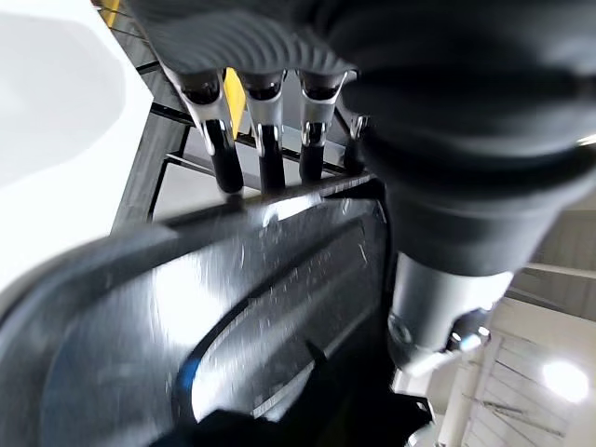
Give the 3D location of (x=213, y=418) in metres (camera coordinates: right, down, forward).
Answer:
(-0.038, 0.075, 0.113)

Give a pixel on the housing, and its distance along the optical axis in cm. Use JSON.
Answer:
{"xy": [234, 308], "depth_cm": 12.9}

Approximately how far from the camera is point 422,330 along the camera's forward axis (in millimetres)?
92

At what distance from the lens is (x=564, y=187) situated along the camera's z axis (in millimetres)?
51

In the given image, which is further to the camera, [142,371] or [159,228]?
[142,371]

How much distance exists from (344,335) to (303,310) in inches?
0.99

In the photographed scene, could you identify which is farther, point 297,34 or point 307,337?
point 307,337

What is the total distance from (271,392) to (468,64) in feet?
0.443

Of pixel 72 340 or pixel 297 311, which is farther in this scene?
pixel 297 311

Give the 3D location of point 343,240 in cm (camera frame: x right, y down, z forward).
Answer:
(2.1, 0.5, 16.4)

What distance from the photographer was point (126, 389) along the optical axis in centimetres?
10.4

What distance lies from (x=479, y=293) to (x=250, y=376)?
0.327ft

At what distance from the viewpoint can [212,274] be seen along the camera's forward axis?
116mm

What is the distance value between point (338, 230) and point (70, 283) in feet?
0.400

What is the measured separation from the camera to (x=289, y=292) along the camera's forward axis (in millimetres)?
150

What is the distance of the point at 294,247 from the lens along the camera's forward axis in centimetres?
14.6

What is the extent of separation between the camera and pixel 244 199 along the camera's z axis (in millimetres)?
96

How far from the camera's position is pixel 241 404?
11.9 centimetres
